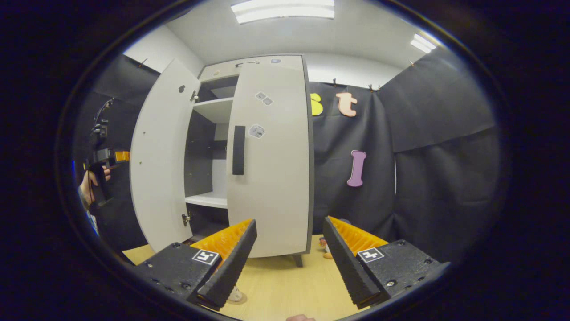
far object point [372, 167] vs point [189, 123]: point [372, 167]
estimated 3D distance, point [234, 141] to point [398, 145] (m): 1.112
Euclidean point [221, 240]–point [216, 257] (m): 0.031
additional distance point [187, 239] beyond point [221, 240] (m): 0.340
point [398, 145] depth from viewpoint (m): 0.834
